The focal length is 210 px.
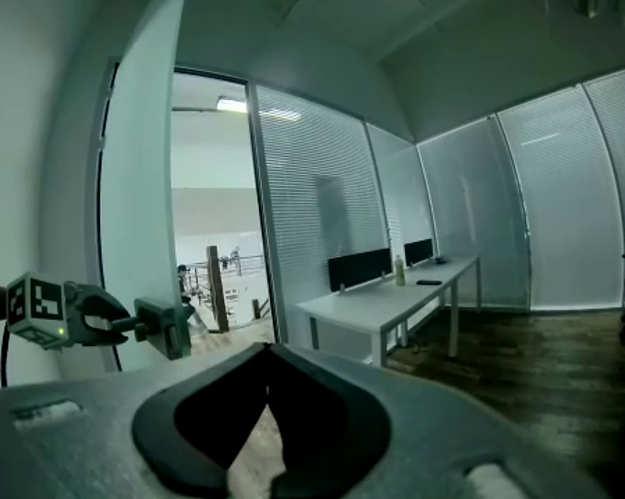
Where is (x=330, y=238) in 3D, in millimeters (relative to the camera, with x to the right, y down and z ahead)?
(132, -80, 1531)

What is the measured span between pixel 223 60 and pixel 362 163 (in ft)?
4.658

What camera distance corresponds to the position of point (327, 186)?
1553 millimetres

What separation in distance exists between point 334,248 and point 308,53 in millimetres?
1815

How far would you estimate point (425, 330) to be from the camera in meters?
2.304

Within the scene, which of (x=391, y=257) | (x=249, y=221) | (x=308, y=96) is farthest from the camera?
(x=249, y=221)

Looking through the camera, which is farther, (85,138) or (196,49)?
(196,49)

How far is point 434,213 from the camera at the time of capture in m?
2.689

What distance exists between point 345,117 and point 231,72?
111.0 centimetres

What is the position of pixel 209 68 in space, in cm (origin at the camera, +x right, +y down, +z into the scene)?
(-61.2, -117.4, 96.4)

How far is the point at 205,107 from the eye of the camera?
8.059ft

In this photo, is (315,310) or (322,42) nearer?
(315,310)

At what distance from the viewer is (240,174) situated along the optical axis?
294.8cm

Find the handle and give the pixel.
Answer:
[163, 327]

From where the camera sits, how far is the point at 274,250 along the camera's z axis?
123.9 centimetres

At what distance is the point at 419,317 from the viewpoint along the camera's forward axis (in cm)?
242.7

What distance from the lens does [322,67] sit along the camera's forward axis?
161.2cm

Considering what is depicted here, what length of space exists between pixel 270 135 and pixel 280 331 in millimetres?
1266
